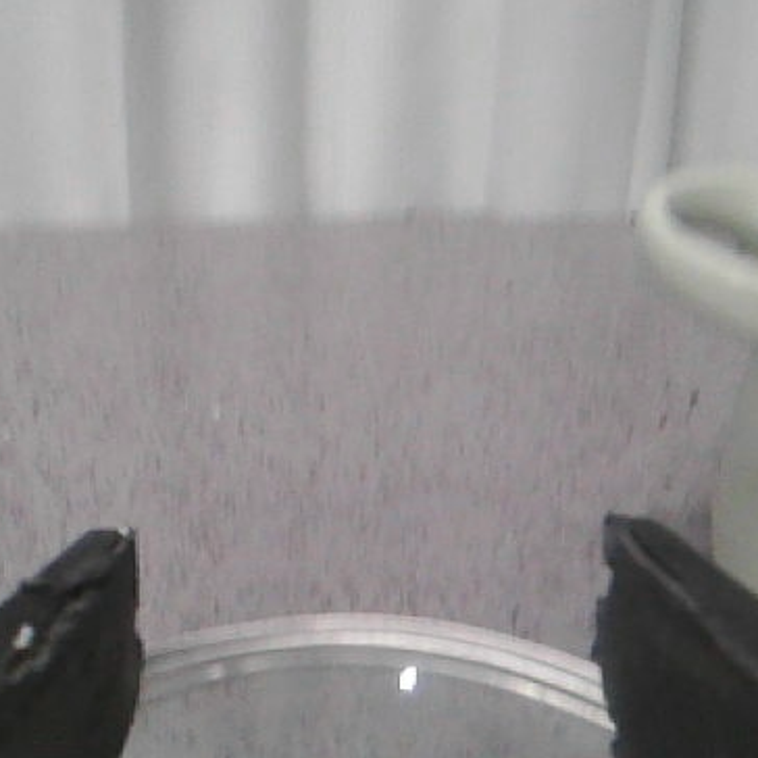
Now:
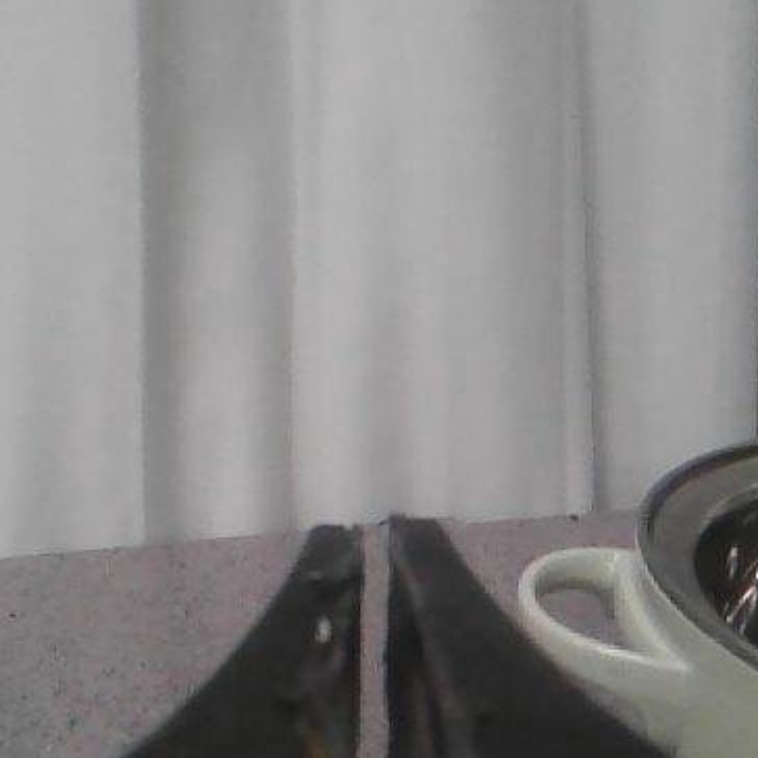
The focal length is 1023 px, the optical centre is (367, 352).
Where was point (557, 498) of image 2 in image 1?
[618, 196]
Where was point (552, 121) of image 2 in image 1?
out of view
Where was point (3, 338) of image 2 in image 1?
out of view
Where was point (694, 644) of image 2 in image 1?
out of view
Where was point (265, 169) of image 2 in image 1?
out of view
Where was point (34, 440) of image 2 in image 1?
out of view
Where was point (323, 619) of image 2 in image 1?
on the gripper
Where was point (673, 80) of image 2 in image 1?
out of view
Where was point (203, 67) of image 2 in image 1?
out of view
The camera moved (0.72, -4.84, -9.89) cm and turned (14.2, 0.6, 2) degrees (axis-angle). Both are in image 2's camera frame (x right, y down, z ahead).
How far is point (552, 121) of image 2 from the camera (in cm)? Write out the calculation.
Same point in image 1: out of view, so can't triangulate
Estimated depth: about 62.8 cm
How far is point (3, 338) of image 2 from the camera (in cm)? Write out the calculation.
Same point in image 1: out of view, so can't triangulate
Estimated depth: about 60.9 cm
